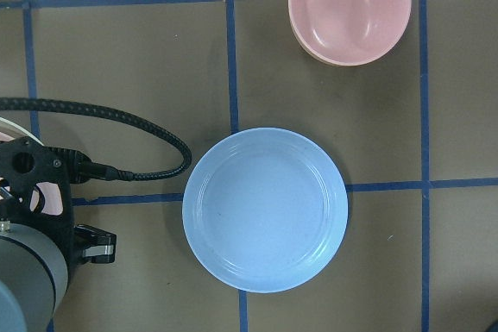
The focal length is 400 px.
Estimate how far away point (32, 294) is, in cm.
20.7
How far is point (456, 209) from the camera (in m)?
0.512
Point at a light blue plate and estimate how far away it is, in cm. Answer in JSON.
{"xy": [267, 204], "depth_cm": 49.9}
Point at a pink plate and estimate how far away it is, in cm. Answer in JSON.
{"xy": [343, 32], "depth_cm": 48.4}
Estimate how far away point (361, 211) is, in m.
0.509
